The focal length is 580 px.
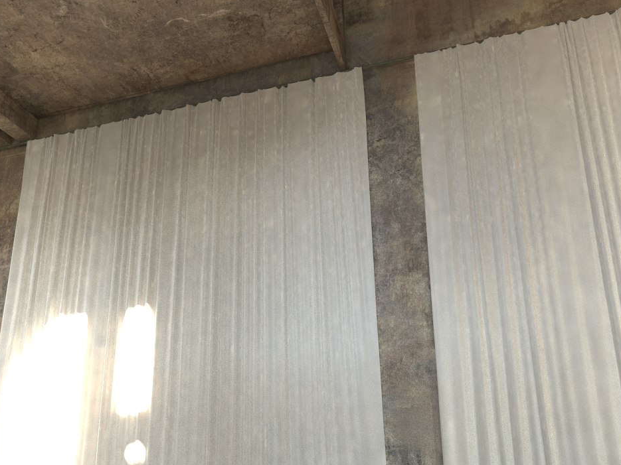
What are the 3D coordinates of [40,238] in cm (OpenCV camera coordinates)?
(-564, 13, 1227)

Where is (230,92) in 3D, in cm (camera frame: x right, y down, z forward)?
(-164, -285, 1251)

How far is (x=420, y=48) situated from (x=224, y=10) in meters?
3.68

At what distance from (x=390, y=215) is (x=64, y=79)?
752cm

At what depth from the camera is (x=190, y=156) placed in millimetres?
11939

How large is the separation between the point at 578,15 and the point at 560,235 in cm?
424

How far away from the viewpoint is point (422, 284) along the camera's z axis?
9.67 meters

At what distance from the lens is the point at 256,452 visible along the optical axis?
30.0ft

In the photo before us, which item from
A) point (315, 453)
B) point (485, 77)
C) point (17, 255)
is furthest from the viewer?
point (17, 255)

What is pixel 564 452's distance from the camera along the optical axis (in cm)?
791

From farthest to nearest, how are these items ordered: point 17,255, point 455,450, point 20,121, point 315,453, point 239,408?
point 20,121 → point 17,255 → point 239,408 → point 315,453 → point 455,450

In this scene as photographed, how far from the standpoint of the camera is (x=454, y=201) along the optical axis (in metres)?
9.96

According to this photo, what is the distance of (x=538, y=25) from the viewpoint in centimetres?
1098

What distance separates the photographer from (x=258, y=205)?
11.0 metres

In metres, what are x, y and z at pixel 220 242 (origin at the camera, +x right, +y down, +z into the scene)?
(-1.68, 0.19, 11.01)

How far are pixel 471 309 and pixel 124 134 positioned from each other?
8086 mm

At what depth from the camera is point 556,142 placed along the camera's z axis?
9811 millimetres

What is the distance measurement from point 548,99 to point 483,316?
3.91 metres

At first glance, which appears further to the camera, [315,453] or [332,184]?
[332,184]

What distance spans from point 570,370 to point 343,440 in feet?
11.6

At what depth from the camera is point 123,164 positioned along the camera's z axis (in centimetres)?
1236

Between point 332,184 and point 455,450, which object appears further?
point 332,184
